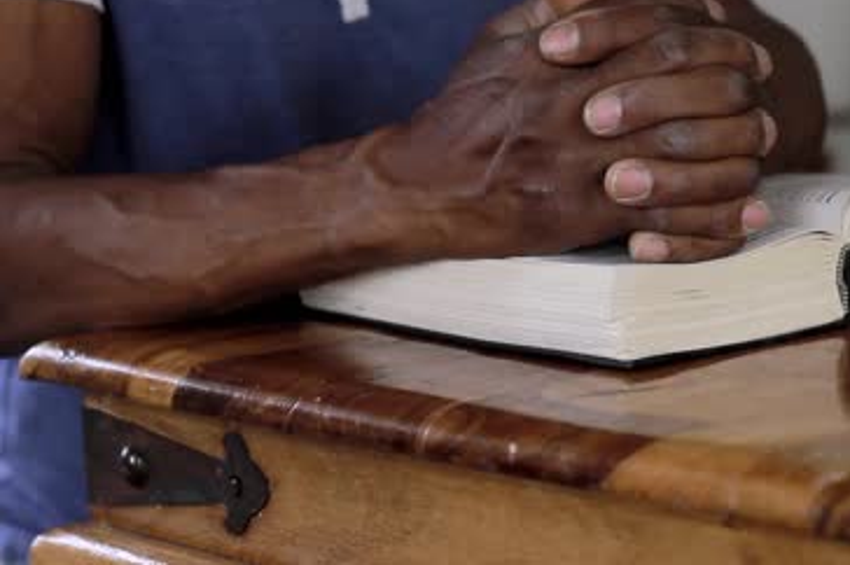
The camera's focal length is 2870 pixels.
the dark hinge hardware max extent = 0.07 meters.
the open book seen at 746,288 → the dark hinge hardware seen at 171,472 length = 0.22 meters.
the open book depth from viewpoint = 1.05 meters.
